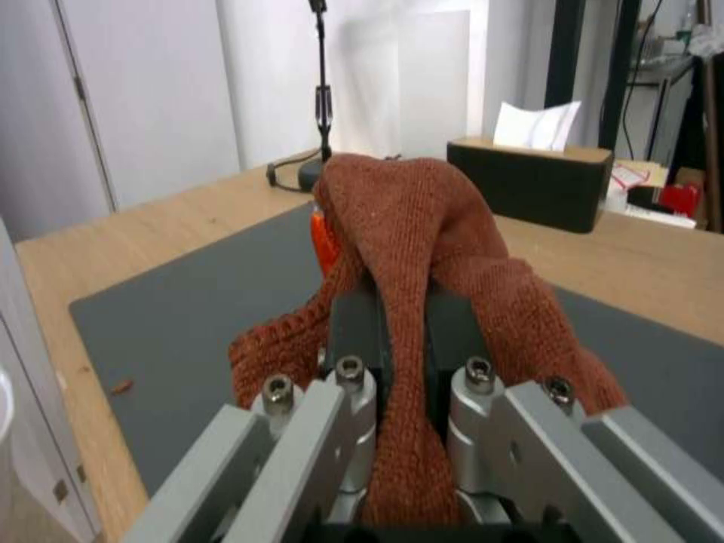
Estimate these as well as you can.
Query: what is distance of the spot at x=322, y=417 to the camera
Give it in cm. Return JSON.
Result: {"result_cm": 7.5}
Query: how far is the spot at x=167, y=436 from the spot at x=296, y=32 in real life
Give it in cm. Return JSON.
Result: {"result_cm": 81.4}
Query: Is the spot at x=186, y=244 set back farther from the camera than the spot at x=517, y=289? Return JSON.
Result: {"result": true}
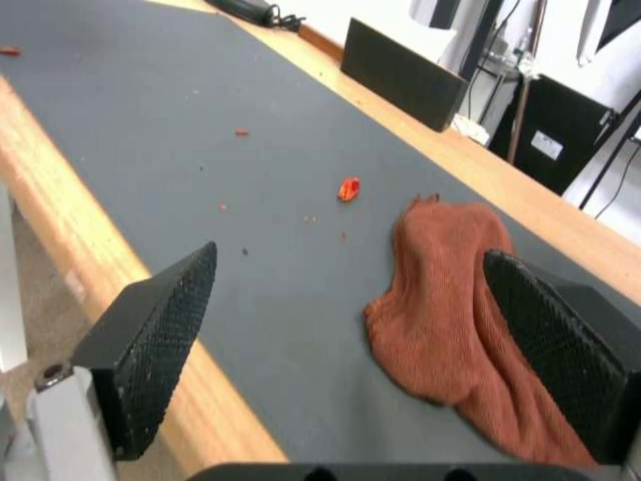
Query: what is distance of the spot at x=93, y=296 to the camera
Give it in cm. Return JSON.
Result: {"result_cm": 16.0}
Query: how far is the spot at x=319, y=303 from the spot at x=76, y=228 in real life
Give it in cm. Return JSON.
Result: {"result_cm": 14.3}
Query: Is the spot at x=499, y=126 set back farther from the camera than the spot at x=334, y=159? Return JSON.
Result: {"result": true}
